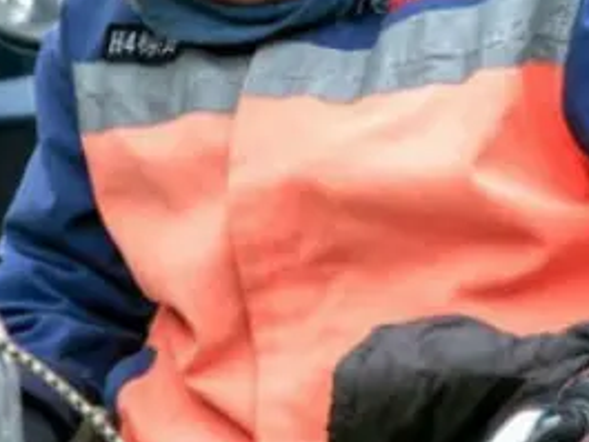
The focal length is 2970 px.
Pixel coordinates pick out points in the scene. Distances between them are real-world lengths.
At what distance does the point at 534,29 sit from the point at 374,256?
0.21 meters

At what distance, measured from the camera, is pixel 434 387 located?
197 cm

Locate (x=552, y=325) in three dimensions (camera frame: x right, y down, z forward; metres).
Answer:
(0.19, 0.08, 2.24)

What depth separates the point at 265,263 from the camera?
2315 millimetres

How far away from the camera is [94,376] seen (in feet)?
8.40

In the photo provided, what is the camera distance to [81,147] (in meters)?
2.54

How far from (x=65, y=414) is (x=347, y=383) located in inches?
19.5

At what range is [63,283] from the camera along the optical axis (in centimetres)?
258

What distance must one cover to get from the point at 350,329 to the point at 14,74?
2217 millimetres

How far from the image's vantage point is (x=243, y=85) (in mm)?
2349

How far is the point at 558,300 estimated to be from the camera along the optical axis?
88.7 inches

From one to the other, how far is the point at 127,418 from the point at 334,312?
0.86ft

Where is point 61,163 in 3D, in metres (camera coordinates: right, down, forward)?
(-0.20, -0.05, 2.57)

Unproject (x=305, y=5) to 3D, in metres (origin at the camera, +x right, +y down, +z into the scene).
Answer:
(0.01, -0.17, 2.32)

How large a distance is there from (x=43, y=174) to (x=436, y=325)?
2.17 ft

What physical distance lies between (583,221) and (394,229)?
14cm

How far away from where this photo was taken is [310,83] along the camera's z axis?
2316mm

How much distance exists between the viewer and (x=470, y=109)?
2259mm
